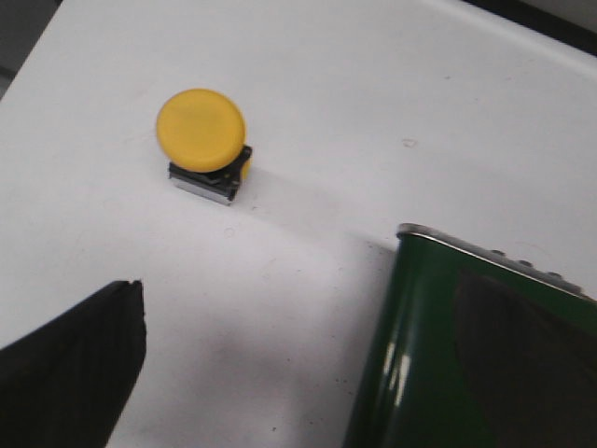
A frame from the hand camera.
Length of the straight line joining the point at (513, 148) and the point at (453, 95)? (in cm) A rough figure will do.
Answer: It's about 5 cm.
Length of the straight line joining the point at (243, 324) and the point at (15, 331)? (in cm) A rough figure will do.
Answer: It's about 12 cm.
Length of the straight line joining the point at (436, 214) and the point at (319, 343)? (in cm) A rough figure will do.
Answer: It's about 10 cm.
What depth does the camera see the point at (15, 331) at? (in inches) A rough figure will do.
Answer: 9 in.
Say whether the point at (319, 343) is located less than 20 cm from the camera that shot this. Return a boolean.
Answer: false
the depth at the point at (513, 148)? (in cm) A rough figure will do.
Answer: I'd say 30 cm.
